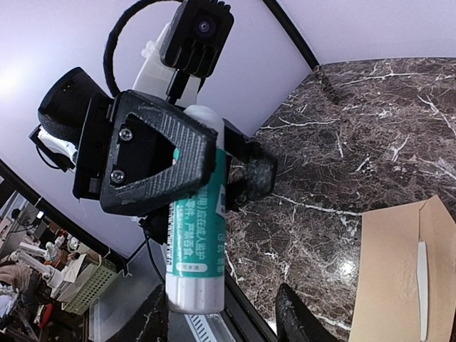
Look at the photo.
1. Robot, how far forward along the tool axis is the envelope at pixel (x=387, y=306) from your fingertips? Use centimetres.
That'd be 6.6 cm.
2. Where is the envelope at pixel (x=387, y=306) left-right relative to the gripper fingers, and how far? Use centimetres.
Maybe 20.3 cm to the right.
